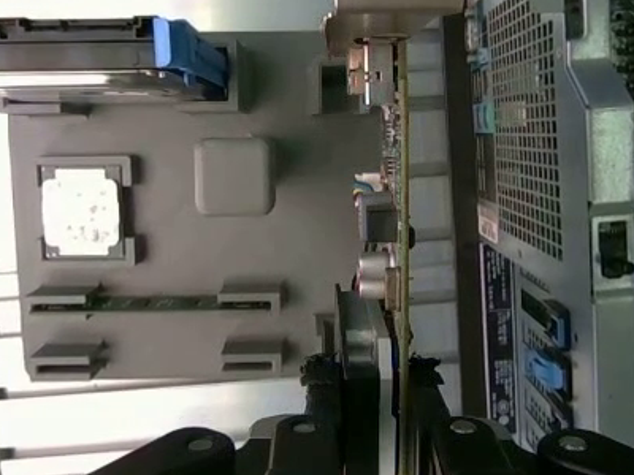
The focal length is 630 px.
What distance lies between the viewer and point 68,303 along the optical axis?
1.174ft

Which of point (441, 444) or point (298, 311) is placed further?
point (298, 311)

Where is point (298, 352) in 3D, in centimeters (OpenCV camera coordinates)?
(-1.1, 7.0, 38.6)

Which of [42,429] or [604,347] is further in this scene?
[42,429]

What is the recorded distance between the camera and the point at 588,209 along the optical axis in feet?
0.687

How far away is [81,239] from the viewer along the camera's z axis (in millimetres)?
362

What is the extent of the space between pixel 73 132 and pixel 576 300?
0.942ft

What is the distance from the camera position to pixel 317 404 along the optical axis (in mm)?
126

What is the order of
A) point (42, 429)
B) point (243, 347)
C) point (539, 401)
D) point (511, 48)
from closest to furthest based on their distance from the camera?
point (511, 48) < point (539, 401) < point (243, 347) < point (42, 429)

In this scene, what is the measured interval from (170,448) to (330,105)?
254 mm

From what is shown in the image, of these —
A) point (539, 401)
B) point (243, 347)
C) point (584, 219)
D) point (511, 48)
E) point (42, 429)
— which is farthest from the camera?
point (42, 429)

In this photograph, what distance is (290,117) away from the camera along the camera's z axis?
0.364 meters

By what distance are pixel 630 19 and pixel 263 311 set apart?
0.265 m

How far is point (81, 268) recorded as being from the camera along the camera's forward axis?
37.6cm

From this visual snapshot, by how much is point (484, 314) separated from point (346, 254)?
9.0 cm

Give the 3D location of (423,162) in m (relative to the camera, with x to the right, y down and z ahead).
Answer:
(0.065, -0.045, 0.373)

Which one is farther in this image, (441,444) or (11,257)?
(11,257)

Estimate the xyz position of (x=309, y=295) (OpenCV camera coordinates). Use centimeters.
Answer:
(-0.4, 3.5, 38.2)

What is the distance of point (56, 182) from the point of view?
35.6 centimetres

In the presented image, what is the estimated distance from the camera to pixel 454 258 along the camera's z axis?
0.372 metres

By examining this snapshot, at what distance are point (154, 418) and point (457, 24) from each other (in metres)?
0.302

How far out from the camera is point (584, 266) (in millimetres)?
218

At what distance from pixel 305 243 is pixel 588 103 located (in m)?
0.205
